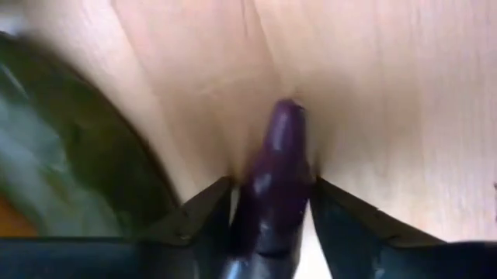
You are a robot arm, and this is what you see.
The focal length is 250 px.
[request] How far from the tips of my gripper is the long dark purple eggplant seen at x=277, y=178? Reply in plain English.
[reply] Distance from the claw tips to the long dark purple eggplant seen at x=277, y=178 is estimated at 0.028 metres.
